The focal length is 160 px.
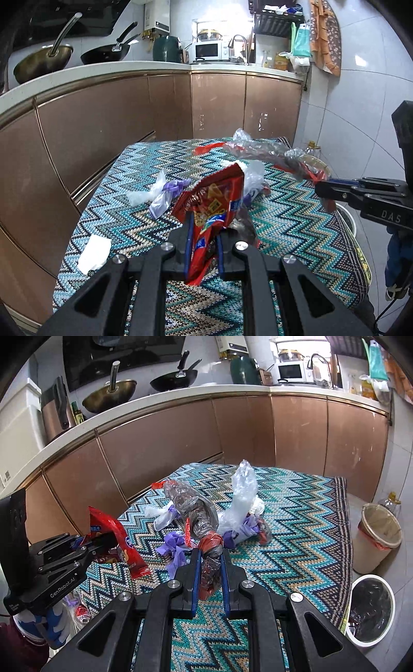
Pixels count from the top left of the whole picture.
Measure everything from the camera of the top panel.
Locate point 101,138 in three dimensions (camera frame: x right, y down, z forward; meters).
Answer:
(-0.377, -0.128, 0.481)

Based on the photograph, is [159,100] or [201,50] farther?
[201,50]

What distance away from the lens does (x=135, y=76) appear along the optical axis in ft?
1.854

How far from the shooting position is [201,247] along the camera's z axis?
83 millimetres

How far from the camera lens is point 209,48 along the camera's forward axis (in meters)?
1.347

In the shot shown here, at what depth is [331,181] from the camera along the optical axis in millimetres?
132

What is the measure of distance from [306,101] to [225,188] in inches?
46.77

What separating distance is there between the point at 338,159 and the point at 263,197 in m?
0.733

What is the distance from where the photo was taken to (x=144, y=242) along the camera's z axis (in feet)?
0.775

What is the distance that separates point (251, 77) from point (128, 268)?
1297 mm

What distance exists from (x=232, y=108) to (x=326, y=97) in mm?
758

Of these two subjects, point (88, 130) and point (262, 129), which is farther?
point (262, 129)

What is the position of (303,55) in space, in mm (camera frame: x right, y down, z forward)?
(617, -736, 633)

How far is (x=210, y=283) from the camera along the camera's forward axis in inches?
7.15

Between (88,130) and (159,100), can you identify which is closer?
(88,130)

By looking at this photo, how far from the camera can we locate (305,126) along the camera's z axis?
0.937 m

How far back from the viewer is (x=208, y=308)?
0.149 metres
